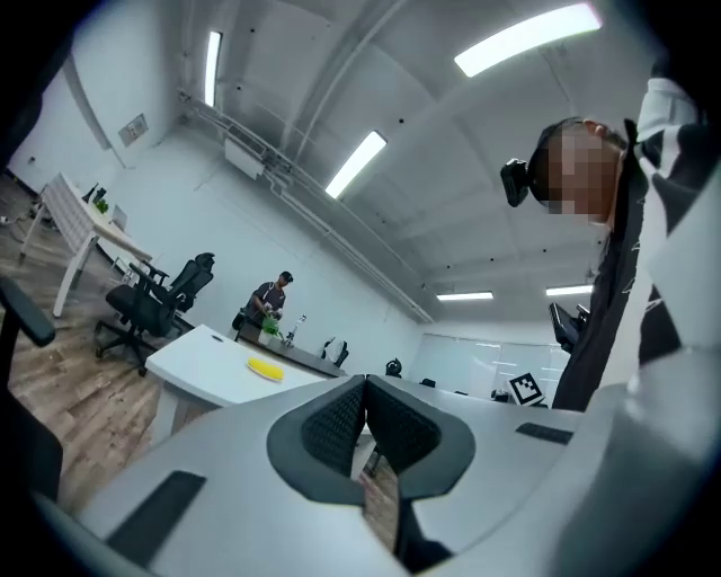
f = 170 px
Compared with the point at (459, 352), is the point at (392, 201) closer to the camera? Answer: Yes
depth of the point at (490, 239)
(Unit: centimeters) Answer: ~273 centimeters
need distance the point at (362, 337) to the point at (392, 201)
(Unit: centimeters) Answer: ~304 centimeters
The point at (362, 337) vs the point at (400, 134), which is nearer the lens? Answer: The point at (400, 134)
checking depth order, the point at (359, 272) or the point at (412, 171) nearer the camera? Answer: The point at (412, 171)
